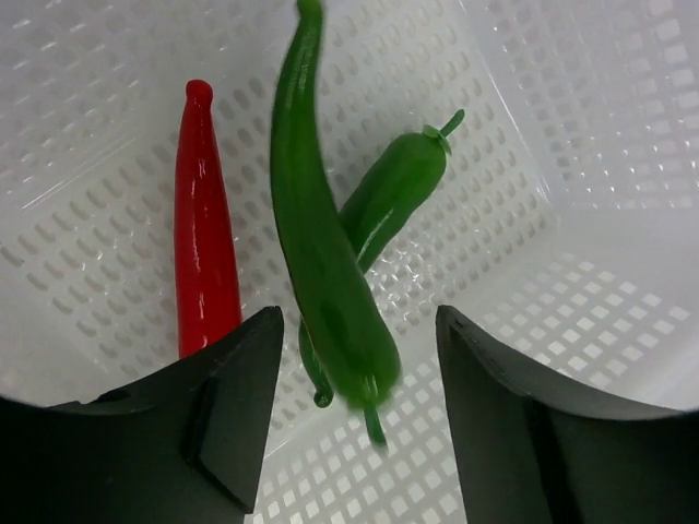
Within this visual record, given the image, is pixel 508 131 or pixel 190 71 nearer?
pixel 190 71

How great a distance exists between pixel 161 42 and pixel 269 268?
0.381ft

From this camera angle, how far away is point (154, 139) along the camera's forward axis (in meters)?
0.199

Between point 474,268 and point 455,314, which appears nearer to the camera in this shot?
point 455,314

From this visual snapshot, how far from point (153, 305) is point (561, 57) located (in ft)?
0.786

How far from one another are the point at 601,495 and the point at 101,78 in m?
0.220

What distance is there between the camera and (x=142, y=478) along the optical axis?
5.9cm

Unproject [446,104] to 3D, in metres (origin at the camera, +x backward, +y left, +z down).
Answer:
(-0.234, -0.050, -0.087)

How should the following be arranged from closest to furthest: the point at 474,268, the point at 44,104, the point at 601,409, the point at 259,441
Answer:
the point at 601,409
the point at 259,441
the point at 44,104
the point at 474,268

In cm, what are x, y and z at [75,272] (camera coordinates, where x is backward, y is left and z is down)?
(-20.4, 13.5, 0.5)

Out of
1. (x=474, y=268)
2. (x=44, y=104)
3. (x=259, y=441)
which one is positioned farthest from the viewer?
(x=474, y=268)

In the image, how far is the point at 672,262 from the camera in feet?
0.708

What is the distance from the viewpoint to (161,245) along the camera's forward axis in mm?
212

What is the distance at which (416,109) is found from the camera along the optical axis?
23.1 centimetres

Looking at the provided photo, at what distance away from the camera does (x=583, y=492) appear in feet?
0.183

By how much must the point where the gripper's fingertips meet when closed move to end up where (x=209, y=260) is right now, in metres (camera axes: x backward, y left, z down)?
(-0.039, 0.065, -0.020)

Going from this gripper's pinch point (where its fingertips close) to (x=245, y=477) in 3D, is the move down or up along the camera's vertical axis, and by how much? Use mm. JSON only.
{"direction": "down", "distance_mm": 33}

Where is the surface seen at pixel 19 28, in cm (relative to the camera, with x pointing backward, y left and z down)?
(-17.2, 13.6, -9.5)

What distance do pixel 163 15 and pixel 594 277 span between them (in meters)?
0.254

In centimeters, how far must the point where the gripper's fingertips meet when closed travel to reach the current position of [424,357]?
12.3

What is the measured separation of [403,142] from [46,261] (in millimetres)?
180

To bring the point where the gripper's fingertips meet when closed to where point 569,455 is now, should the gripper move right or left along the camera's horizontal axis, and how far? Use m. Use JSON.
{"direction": "right", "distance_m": 0.026}

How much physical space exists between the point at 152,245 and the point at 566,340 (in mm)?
218

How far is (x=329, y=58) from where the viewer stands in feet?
0.695

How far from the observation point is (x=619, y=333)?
21.2 centimetres

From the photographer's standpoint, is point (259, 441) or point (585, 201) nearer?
point (259, 441)

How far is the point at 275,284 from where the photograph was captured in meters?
0.233
